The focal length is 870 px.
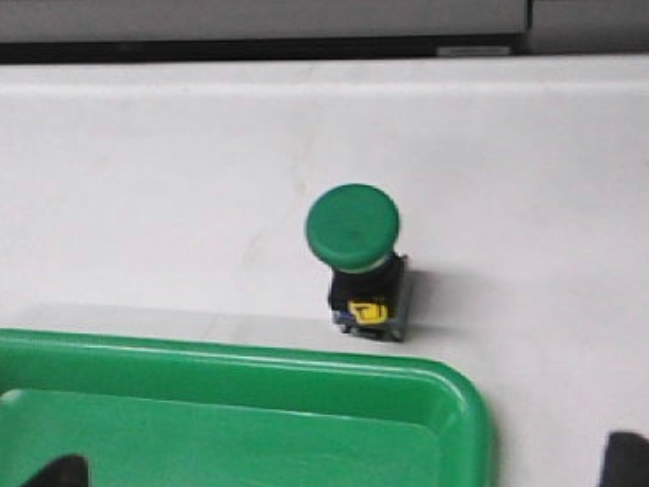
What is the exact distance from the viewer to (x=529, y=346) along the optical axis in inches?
15.12

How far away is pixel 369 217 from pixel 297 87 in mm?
167

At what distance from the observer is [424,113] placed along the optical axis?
461 mm

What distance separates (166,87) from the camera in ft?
1.648

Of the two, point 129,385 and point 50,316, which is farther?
point 50,316

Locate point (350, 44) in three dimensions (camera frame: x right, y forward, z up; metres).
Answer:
(0.014, 0.494, 0.112)

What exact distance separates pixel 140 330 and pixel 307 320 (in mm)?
83

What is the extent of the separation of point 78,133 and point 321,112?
139 mm

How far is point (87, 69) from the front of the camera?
0.521m

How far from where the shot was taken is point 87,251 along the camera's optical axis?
45.2 cm

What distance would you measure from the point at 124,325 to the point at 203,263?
4.9cm

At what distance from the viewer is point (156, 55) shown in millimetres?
517

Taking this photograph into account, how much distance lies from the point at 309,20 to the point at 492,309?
194 millimetres

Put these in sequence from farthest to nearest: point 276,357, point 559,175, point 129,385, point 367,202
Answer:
point 559,175
point 129,385
point 276,357
point 367,202

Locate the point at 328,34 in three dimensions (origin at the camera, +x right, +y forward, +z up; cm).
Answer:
(0.3, 49.0, 11.6)

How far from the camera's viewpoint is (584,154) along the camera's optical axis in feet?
1.413

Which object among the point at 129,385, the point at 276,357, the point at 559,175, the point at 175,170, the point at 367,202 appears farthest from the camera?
the point at 175,170

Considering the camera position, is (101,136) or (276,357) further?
(101,136)

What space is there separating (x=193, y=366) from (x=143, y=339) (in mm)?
27

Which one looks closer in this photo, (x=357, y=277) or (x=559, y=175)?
(x=357, y=277)

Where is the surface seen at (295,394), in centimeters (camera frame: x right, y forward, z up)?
(-1.3, 37.6, -6.6)

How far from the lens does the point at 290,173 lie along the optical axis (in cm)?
45.6

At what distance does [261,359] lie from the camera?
371mm
